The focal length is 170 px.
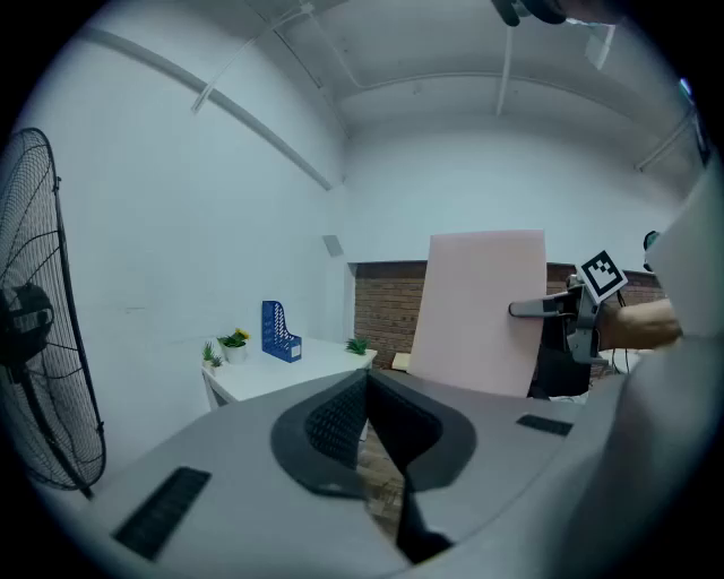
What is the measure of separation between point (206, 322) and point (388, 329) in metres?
1.37

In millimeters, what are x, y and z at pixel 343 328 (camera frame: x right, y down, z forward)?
(-164, 375, 1508)

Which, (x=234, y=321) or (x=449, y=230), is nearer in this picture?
(x=234, y=321)

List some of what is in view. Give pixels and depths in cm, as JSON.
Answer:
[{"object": "folder", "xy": [482, 311], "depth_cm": 26.9}, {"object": "file holder", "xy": [277, 330], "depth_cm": 88.2}]

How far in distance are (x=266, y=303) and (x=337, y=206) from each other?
1.05m

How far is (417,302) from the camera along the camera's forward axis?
1469 mm

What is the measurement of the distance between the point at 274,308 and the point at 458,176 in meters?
1.78

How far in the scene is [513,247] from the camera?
0.25 m

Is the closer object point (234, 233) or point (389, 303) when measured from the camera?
point (234, 233)

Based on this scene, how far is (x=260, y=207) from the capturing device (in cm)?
87.0

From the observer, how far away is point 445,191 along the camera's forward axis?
1283 mm

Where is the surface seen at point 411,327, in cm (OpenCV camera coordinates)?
(44.8, 36.5, 148.4)

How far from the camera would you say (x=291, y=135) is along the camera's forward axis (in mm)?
902

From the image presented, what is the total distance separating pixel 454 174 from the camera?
4.120 feet

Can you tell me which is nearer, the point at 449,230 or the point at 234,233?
the point at 234,233

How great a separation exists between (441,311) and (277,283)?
997mm

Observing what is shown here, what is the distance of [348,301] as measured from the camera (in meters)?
1.62

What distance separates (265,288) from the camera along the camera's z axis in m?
0.94
